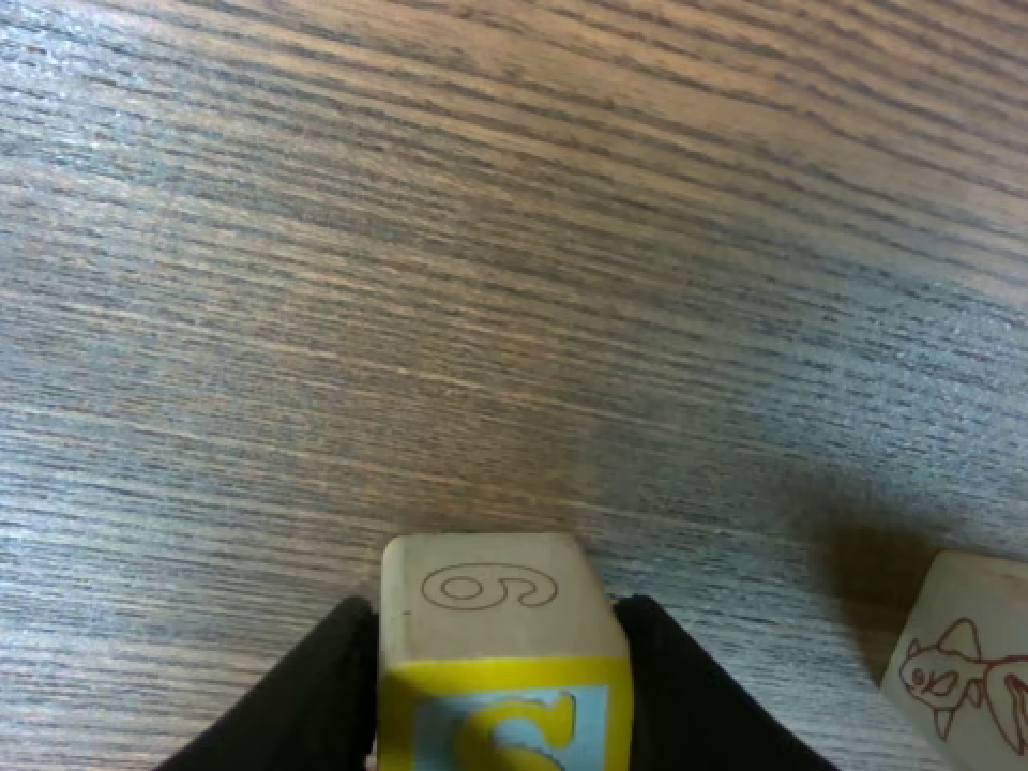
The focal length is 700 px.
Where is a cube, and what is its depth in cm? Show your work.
Location: (508, 688)
Endpoints: (382, 652), (626, 652)
Apparent span = 626 - 382 = 244 px
Actual span: about 2.8 cm
Depth = focal length * actual span / apparent span = 700 * 2.8 / 244 = 8.0 cm
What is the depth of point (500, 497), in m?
0.104
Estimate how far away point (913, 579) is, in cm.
11.8
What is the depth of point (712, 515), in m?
0.110
